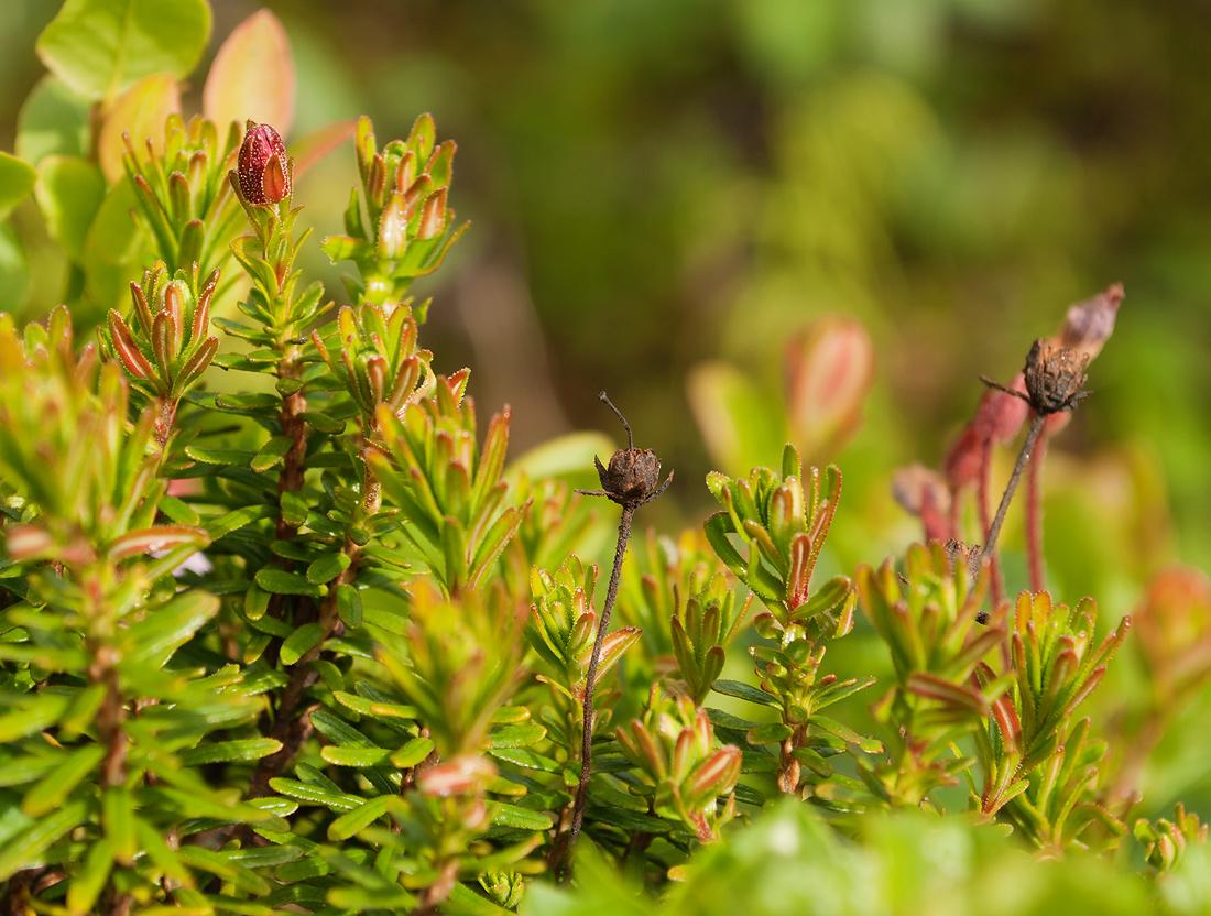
Input: Longest side of the thin dark stalk at pixel (593, 674) — how long, in millimeters? Reply in plain English.
Output: 22 millimeters, roughly.
Input: I'd like the distance from the camera to the dried seed capsule at pixel (1055, 377). Answer in millimeters. Reply in plain English.
Output: Depth: 91 millimeters.
Input: Depth of the reddish stem at pixel (988, 523) from the viewer, in millimeters? Reply in plain English.
Output: Around 105 millimeters.
